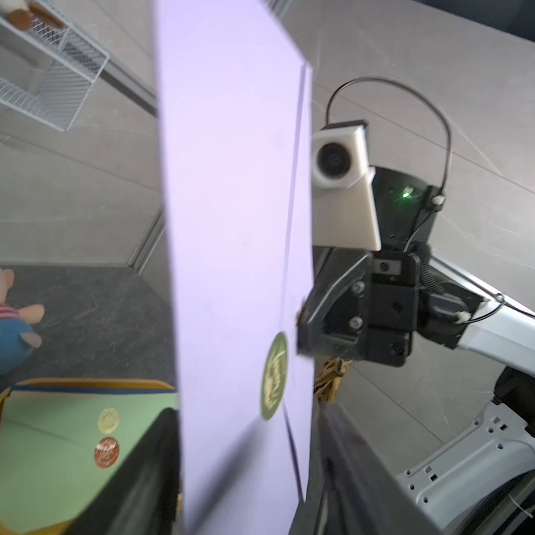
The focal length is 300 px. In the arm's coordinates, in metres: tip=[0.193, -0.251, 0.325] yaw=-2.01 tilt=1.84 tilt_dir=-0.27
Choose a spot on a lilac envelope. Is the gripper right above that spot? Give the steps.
Lilac envelope: pixel (232, 67)
Where the gripper would land: (250, 425)
Error right in the image: about -0.051 m
Error up in the image: about -0.018 m (measured in the arm's xy plane; from this camera angle, the point appears above the landing spot)
Image right, in the arm's axes = (cos(yaw), sin(yaw)) = (cos(-2.01), sin(-2.01)) = (-0.425, -0.905)
Image up, in the arm's axes = (-sin(yaw), cos(yaw)) = (0.905, -0.425)
Move = error right * image right + error up * image up = -0.051 * (-0.425, -0.905) + (-0.018) * (0.905, -0.425) = (0.005, 0.054) m
Target = tip + move = (0.193, -0.251) + (0.005, 0.054) = (0.198, -0.197) m
Length of the move = sqrt(0.005^2 + 0.054^2) = 0.054 m
Lined up (within 0.02 m)? 0.054 >= 0.02, so no
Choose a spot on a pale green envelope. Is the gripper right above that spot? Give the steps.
Pale green envelope: pixel (48, 480)
Where the gripper would land: (250, 425)
Error right in the image: about -0.077 m
Error up in the image: about 0.181 m (measured in the arm's xy plane; from this camera angle, the point appears below the landing spot)
Image right, in the arm's axes = (cos(yaw), sin(yaw)) = (cos(-2.01), sin(-2.01)) = (-0.425, -0.905)
Image up, in the arm's axes = (-sin(yaw), cos(yaw)) = (0.905, -0.425)
Move = error right * image right + error up * image up = -0.077 * (-0.425, -0.905) + 0.181 * (0.905, -0.425) = (0.197, -0.007) m
Target = tip + move = (0.193, -0.251) + (0.197, -0.007) = (0.390, -0.258) m
Length of the move = sqrt(0.197^2 + (-0.007)^2) = 0.197 m
Lined up (within 0.02 m)? 0.197 >= 0.02, so no
